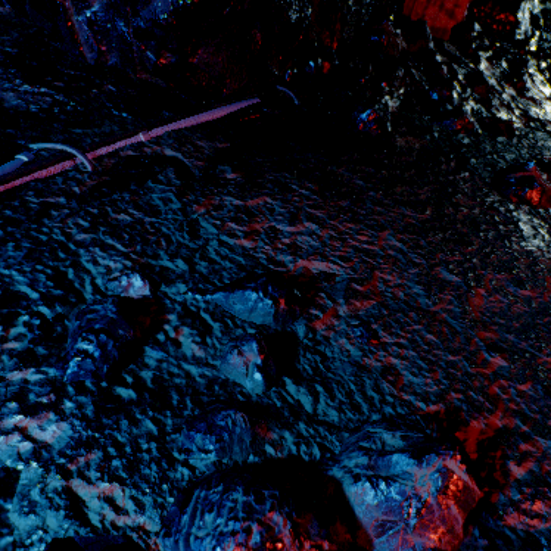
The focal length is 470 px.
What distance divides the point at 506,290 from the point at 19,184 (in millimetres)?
1739

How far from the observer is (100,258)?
1410 millimetres

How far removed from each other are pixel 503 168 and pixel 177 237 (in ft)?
5.58

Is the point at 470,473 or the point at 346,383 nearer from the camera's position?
the point at 470,473

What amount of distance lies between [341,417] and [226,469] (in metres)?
0.33

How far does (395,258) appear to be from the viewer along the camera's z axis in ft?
5.66

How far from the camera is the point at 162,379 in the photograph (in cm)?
113

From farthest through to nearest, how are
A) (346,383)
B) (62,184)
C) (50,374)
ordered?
(62,184)
(346,383)
(50,374)

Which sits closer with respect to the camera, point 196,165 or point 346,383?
point 346,383

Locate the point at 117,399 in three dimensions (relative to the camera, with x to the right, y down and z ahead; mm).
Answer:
(-359, 282, 1057)

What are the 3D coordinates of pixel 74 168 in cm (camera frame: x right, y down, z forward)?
(-76, -40, 177)

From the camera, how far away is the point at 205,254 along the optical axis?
1.54 meters

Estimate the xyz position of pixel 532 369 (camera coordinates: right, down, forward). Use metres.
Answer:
(0.76, 0.28, 1.40)

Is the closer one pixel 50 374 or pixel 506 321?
pixel 50 374

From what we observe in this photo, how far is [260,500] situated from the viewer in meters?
0.81

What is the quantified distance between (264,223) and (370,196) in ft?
1.86

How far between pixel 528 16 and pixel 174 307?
5050mm

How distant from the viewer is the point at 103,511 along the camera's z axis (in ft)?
2.84

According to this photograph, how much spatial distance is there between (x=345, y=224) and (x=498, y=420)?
89 centimetres

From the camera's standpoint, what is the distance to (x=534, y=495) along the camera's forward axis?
108cm

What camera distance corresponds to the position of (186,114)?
2.23 meters

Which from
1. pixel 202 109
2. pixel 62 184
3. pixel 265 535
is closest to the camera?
pixel 265 535

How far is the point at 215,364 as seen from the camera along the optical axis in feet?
3.93
